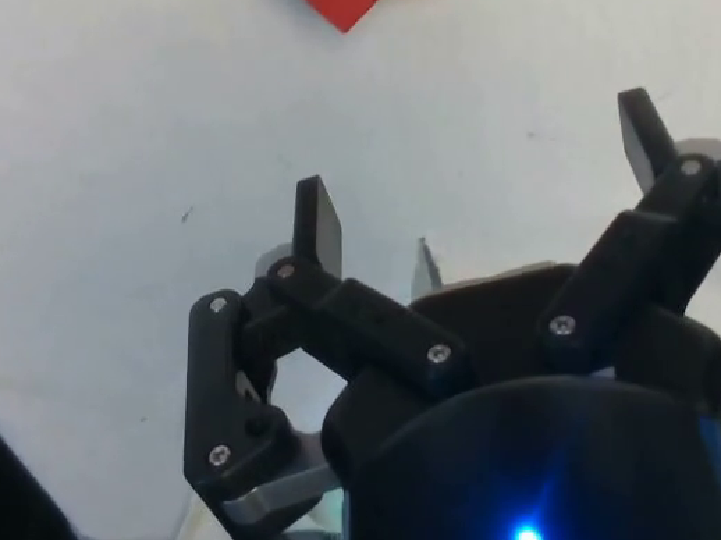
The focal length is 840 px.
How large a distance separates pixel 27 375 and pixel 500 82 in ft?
1.38

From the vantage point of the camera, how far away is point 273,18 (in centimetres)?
46.7

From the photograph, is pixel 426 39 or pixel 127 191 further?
pixel 127 191

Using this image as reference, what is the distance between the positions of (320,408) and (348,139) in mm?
247

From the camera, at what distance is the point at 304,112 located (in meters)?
0.50

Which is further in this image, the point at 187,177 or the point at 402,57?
the point at 187,177

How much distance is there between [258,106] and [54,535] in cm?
85.0

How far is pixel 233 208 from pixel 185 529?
36.3 centimetres

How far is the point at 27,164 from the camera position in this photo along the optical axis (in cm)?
53.1

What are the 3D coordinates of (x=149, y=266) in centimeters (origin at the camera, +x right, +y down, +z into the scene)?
(-14.4, -0.2, 58.2)

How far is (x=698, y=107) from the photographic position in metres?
0.50

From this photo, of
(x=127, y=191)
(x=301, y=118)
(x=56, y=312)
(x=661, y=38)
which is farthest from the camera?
(x=56, y=312)

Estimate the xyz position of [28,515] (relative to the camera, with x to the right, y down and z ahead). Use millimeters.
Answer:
(-443, 328, 1142)

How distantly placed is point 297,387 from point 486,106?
276 millimetres

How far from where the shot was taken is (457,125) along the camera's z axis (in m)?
0.51

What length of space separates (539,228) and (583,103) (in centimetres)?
9.3

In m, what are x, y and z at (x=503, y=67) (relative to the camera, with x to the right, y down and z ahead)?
(0.081, -0.115, 0.483)

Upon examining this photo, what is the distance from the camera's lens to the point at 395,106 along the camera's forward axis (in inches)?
19.67

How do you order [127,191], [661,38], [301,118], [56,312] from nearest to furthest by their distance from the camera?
[661,38] → [301,118] → [127,191] → [56,312]

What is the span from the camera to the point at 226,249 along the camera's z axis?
22.48 inches

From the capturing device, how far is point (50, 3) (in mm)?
465

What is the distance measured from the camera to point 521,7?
0.46m

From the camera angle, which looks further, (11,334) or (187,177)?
(11,334)
